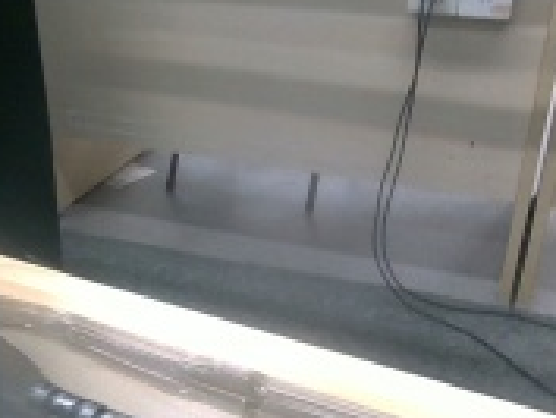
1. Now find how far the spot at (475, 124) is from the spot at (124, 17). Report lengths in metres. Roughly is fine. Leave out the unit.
0.7
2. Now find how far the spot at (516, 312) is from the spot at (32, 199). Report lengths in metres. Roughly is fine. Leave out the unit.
1.0
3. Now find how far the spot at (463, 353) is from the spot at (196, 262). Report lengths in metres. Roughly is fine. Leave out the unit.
0.7
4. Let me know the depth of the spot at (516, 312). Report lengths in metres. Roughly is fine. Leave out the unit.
1.4
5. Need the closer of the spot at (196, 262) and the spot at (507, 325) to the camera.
spot at (507, 325)
